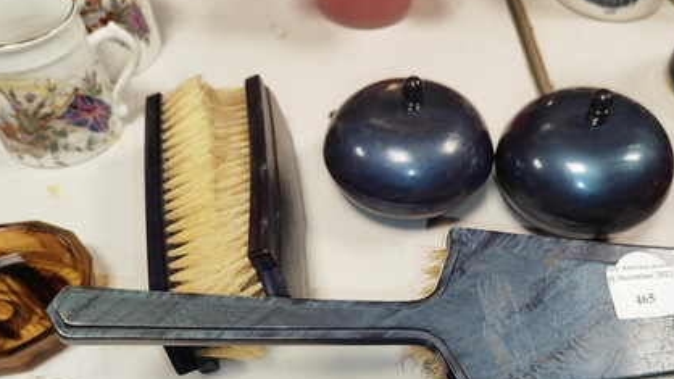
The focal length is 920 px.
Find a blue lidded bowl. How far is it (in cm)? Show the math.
Position in the image: (584, 163)
Edges: (495, 162), (673, 163)
Size in pixels = √((673 - 495)² + (163 - 162)²) = 178 px
Real size ≈ 8.0 cm
Depth = focal length · real size / size in pixels = 920 · 8.0 / 178 = 41.3 cm
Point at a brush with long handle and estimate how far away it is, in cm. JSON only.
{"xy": [470, 324], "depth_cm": 36.8}
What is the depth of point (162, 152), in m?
0.439
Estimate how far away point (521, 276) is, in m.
0.379
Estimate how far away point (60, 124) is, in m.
0.442
